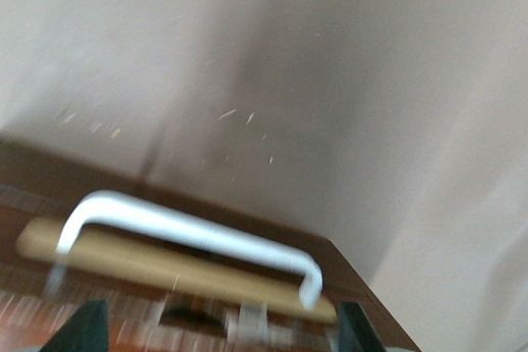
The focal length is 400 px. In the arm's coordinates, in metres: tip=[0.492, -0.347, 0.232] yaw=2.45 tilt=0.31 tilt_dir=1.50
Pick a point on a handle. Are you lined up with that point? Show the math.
Handle: at (189, 235)
Where the gripper would land: (205, 223)
Gap right in the picture ≈ -0.011 m
Gap up in the picture ≈ -0.005 m
Picture right, in the arm's axes = (cos(yaw), sin(yaw)) = (cos(2.45), sin(2.45)) = (-0.770, 0.638)
Picture up, in the arm's axes = (-sin(yaw), cos(yaw)) = (-0.638, -0.770)
Move = gap right × picture right + gap up × picture up = -0.011 × (-0.770, 0.638) + (-0.005) × (-0.638, -0.770) = (0.012, -0.003) m
Target = tip + move = (0.492, -0.347) + (0.012, -0.003) = (0.504, -0.350) m
Length of the move = √(0.012² + (-0.003)²) = 0.012 m
Lined up (within 0.02 m)? 0.012 < 0.02, so yes
